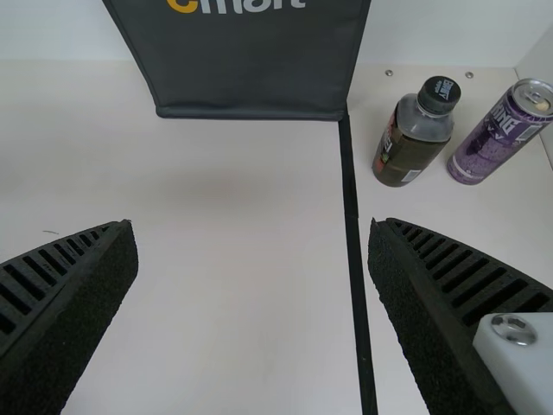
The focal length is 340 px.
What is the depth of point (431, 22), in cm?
53.6
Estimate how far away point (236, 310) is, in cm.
41.8
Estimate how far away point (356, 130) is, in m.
0.540
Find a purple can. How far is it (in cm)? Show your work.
Pixel: (503, 132)
Endpoints: (487, 113), (519, 150)
Apparent size = sqrt((519 - 487)^2 + (150 - 113)^2) = 49 px
Physical size: about 5.8 cm
Distance = focal length * physical size / apparent size = 340 * 5.8 / 49 = 40.2 cm
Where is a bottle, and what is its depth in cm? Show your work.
Pixel: (415, 134)
Endpoints: (390, 119), (446, 145)
Apparent size = sqrt((446 - 390)^2 + (145 - 119)^2) = 62 px
Physical size: about 7.1 cm
Distance = focal length * physical size / apparent size = 340 * 7.1 / 62 = 38.9 cm
